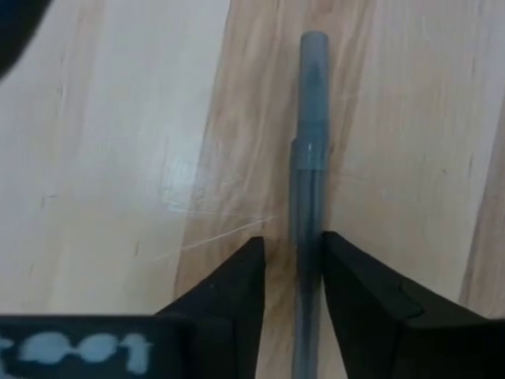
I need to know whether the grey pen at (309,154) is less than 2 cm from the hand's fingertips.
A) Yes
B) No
B

